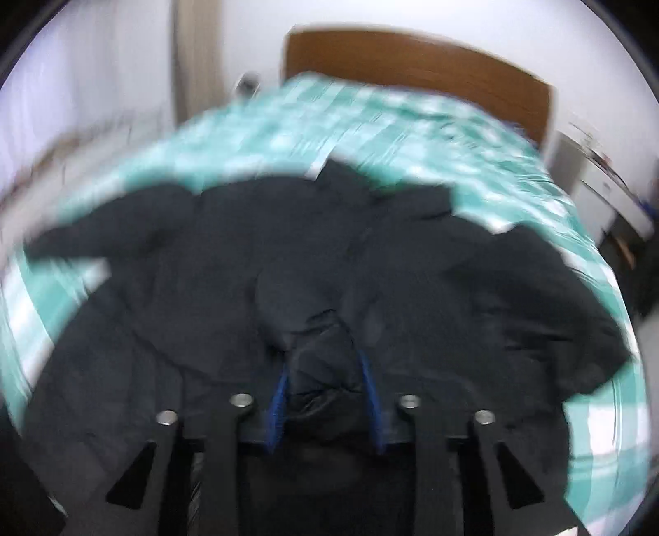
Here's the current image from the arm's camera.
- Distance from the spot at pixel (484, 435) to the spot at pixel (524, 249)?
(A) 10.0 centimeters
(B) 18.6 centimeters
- B
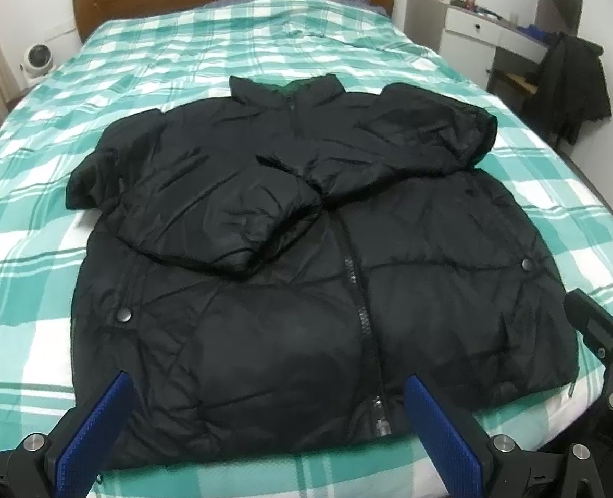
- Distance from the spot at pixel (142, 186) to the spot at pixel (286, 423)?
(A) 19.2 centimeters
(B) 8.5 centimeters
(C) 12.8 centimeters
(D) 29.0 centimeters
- D
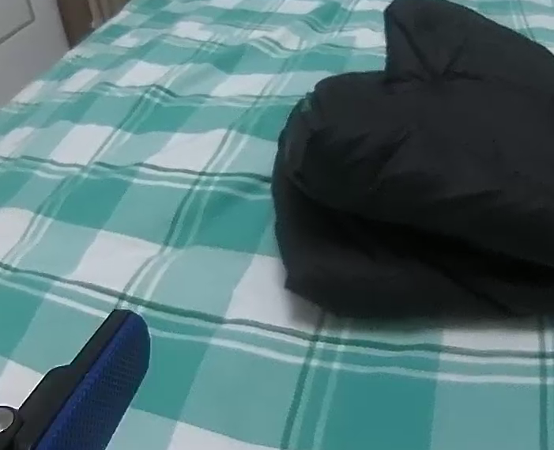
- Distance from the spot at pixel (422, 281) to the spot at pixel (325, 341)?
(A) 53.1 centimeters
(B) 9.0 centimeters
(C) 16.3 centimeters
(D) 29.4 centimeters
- B
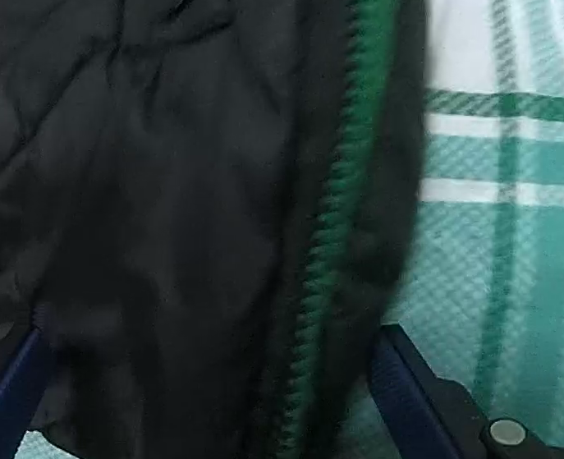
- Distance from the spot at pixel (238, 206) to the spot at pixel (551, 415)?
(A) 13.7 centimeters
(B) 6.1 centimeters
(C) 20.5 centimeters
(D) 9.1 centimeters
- D
